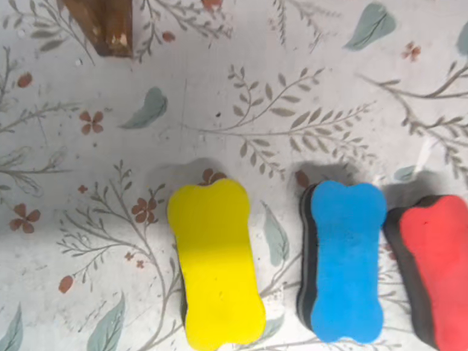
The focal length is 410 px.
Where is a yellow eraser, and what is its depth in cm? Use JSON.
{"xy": [205, 209], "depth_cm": 18.7}
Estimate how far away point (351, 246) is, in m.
0.194
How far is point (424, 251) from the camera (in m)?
0.196
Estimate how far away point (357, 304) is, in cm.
19.1
